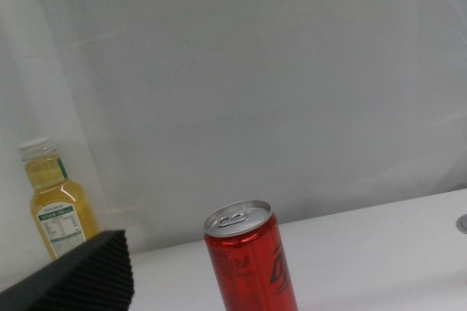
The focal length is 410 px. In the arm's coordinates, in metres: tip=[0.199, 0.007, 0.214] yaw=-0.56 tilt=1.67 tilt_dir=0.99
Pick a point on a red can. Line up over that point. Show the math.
Red can: at (243, 234)
Spot straight below the gripper: below the image
Gap right in the image ≈ -0.052 m
Gap up in the image ≈ 0.161 m
Image right, in the arm's axes = (cos(yaw), sin(yaw)) = (cos(-0.56), sin(-0.56)) = (0.847, -0.531)
Image up, in the arm's axes = (-sin(yaw), cos(yaw)) = (0.531, 0.847)
Move = gap right · image right + gap up · image up = -0.052 · (0.847, -0.531) + 0.161 · (0.531, 0.847) = (0.041, 0.164) m
Target = tip + move = (0.199, 0.007) + (0.041, 0.164) = (0.240, 0.171) m
Length of the move = √(0.041² + 0.164²) = 0.169 m
Lined up already (within 0.02 m)? 0.169 ≥ 0.02, so no
